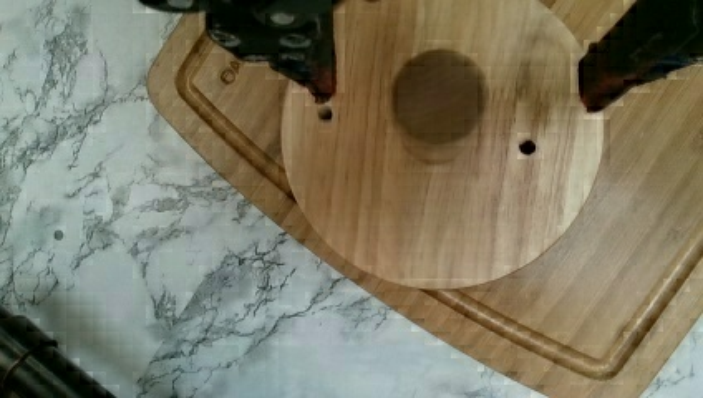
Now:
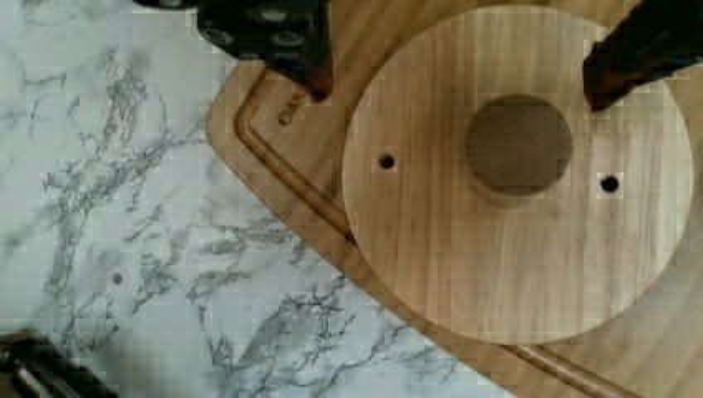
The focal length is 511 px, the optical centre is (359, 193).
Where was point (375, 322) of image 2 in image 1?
[315, 275]
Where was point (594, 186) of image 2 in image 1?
[513, 148]
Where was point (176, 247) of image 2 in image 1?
[118, 204]
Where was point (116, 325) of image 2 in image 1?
[58, 280]
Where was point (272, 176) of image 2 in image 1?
[215, 135]
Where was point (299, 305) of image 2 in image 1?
[241, 261]
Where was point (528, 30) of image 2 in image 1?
out of view
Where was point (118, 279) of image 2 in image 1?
[59, 235]
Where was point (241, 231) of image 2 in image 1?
[183, 189]
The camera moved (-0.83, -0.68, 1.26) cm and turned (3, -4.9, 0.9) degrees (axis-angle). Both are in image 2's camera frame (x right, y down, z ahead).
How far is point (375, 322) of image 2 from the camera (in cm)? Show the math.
Same point in image 1: (315, 275)
Lens distortion: small
With the camera's turn undone = (315, 275) rotated by (-3, 4.9, -0.9) degrees = (360, 303)
Disparity in y = 303 - 322 = -19 px
Pixels from centre = 303 - 193 = 110 px
Depth = (focal length * move down - pixels from centre * move ahead) / disparity = (511 * (-0.68) - 110 * 1.26) / (-19) = (-347.48 - 138.6) / (-19) = -486.08 / (-19) = 25.6 cm
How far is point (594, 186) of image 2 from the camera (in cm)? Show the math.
Same point in image 1: (513, 148)
Lens distortion: small
With the camera's turn undone = (513, 148) rotated by (-3, 4.9, -0.9) degrees = (561, 171)
Disparity in x = 561 - 594 = -33 px
Pixels from centre = 561 - 359 = 202 px
Depth = (focal length * move right - pixels from centre * move ahead) / disparity = (511 * (-0.83) - 202 * 1.26) / (-33) = (-424.13 - 254.52) / (-33) = -678.65 / (-33) = 20.6 cm
